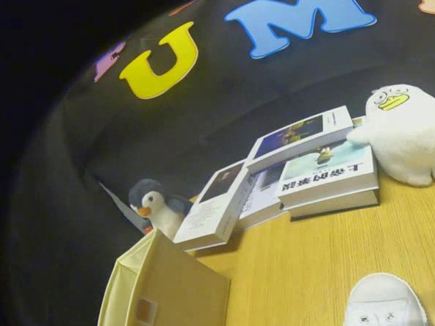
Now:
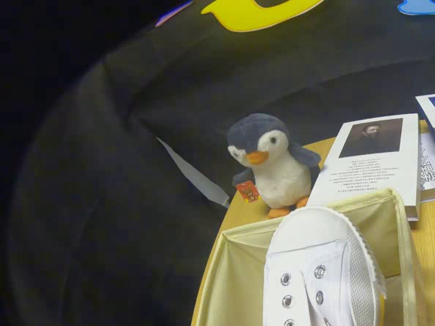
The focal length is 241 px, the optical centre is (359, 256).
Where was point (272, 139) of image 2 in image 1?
[150, 198]
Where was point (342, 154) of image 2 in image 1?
[201, 200]
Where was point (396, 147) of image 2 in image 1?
[228, 188]
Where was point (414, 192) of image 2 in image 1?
[216, 224]
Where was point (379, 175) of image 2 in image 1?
[209, 214]
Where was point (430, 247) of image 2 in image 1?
[238, 264]
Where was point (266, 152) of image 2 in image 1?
[148, 207]
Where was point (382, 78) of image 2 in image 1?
[249, 124]
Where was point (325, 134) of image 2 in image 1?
hidden
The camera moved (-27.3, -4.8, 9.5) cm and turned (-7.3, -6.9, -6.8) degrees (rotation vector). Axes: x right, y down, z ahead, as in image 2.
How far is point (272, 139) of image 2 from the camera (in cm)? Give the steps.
Match in image 1: (150, 198)
Lens distortion: too large to triangulate
Depth ≈ 31.9 cm
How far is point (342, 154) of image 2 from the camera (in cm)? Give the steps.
Match in image 1: (201, 200)
Lens distortion: too large to triangulate
Depth ≈ 40.8 cm
